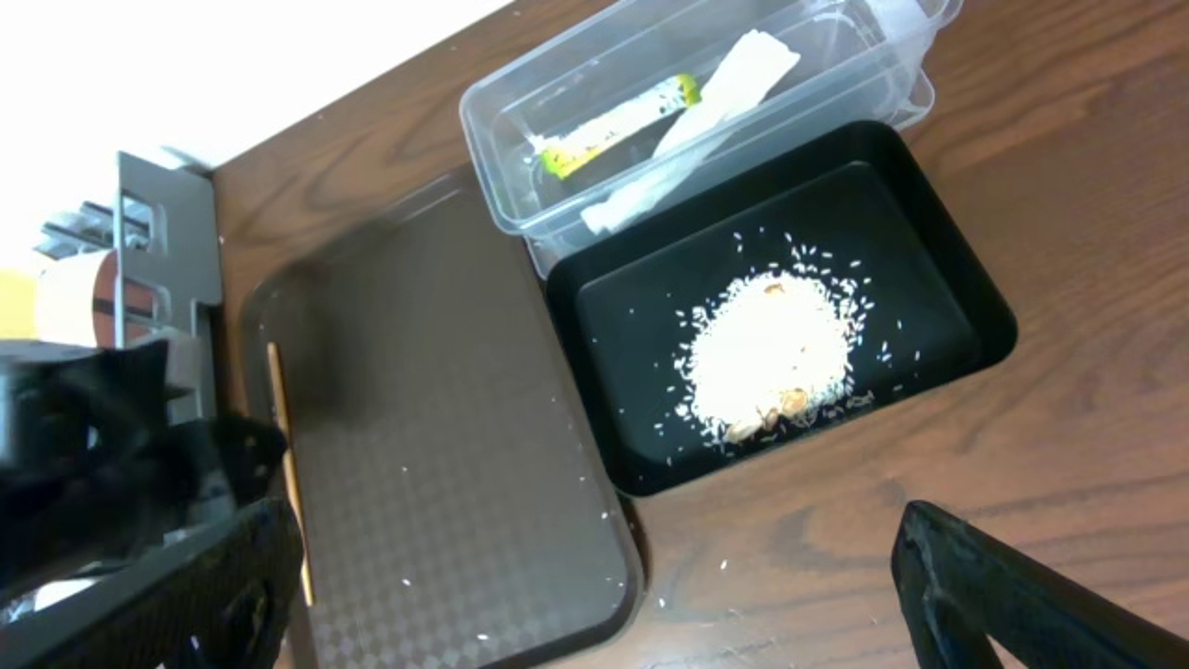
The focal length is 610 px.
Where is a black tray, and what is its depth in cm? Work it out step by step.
Position in the image: (840, 194)
Edge pixels: (577, 377), (957, 231)
Size in the image = √((957 − 577)² + (377 − 231)²) = 407 px
True size ≈ 28.0 cm
Depth = focal length × true size / size in the image = 610 × 28.0 / 407 = 42.0 cm
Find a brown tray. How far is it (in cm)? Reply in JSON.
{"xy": [476, 569], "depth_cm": 46.1}
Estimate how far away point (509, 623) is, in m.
0.443
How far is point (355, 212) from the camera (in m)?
0.589
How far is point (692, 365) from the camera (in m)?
0.447
